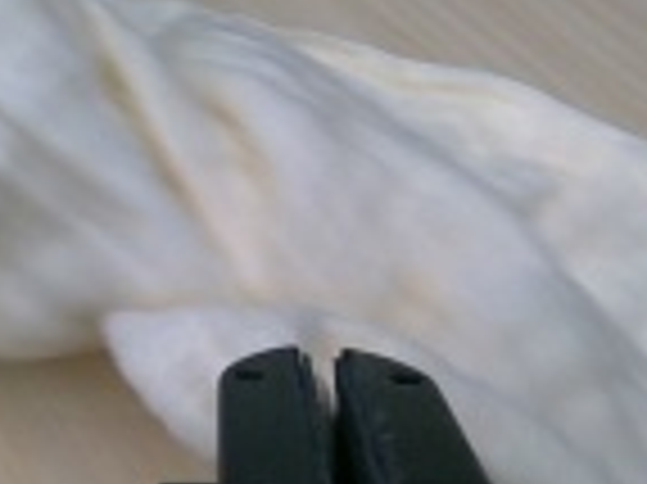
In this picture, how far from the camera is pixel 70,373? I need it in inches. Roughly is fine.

About 7 inches.

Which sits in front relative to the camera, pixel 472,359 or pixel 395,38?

Pixel 472,359.

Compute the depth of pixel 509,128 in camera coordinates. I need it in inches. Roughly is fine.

About 8 inches from the camera.

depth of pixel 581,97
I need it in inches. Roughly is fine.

Looks like 9 inches.

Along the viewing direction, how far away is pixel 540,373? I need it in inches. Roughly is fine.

Looks like 5 inches.

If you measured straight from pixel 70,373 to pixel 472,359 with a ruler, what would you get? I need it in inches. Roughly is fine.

I get 3 inches.

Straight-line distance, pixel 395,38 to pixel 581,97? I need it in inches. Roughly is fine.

Approximately 2 inches.

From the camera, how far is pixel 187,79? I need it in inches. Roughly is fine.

6 inches or so.

